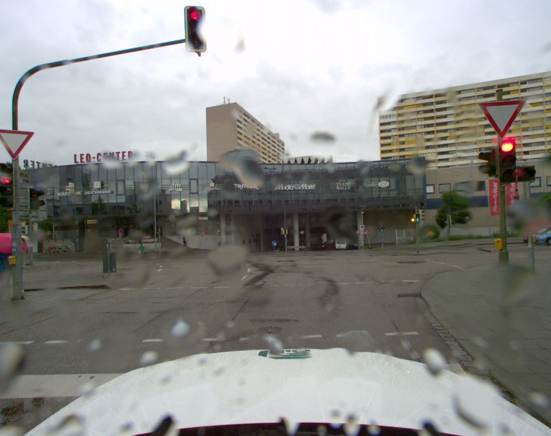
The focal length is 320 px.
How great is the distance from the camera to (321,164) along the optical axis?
47595mm

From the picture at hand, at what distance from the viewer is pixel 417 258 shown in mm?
17795

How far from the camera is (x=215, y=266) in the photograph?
17.4 metres

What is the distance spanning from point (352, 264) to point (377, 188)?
112ft

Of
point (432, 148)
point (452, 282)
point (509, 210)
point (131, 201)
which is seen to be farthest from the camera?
point (509, 210)

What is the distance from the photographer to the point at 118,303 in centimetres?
722

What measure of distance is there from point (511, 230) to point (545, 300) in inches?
2035

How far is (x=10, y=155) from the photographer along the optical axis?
26.5 ft

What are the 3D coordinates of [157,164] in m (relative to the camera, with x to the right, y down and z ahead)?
(-15.70, -7.08, 43.28)

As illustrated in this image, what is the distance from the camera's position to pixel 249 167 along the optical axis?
4613 centimetres

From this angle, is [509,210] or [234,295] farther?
[509,210]

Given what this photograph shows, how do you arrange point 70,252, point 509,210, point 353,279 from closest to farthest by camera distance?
1. point 353,279
2. point 509,210
3. point 70,252

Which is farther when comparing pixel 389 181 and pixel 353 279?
pixel 389 181

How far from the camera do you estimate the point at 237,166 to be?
45.5 meters

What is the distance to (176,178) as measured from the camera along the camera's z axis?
43.5 m

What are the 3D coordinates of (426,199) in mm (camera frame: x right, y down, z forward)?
(21516, -2649, 45091)

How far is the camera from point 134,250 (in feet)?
139

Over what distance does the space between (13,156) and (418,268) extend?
1341 centimetres

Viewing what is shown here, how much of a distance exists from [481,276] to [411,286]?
9.38 ft

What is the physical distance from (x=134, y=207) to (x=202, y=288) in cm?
3767

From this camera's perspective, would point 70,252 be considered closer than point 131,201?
No

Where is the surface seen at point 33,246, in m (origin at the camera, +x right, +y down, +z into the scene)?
(-7.32, 0.85, 9.76)

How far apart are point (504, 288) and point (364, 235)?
156 feet
